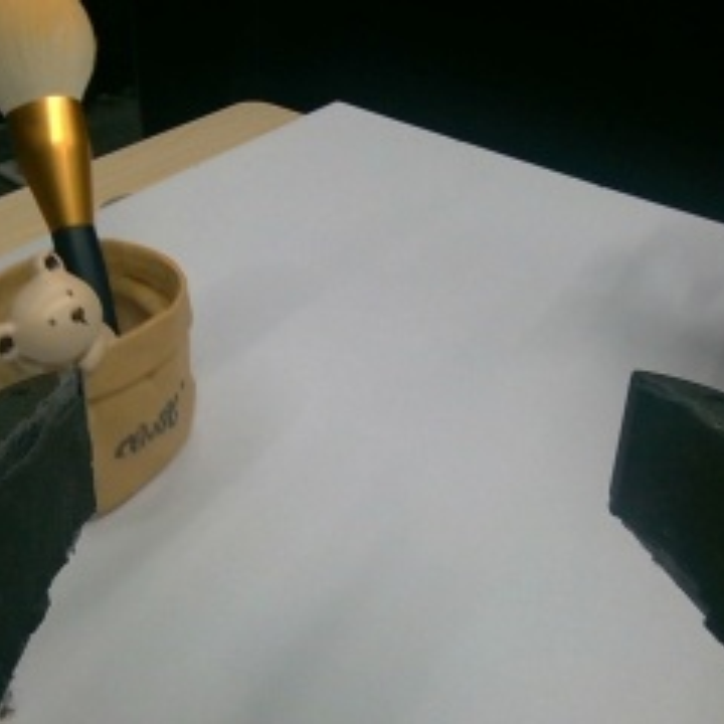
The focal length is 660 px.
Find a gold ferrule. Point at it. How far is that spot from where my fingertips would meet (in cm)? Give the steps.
Where the fingertips would meet: pixel (351, 405), depth ≈ 11.4 cm
Gold ferrule: pixel (49, 122), depth ≈ 23.5 cm
Ahead = object depth − fingertip depth = 23.5 − 11.4 = 12.1 cm
Right of the fingertips ≈ -9.8 cm
Down from the fingertips ≈ -9.4 cm
Total distance = √(ahead² + right² + down²) = √(12.1² + (-9.8)² + (-9.4)²) = 18.2 cm
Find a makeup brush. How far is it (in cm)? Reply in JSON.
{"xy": [31, 37], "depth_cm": 22.8}
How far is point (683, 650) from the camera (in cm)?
23.1
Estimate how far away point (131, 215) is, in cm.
42.8
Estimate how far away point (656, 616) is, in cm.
24.1
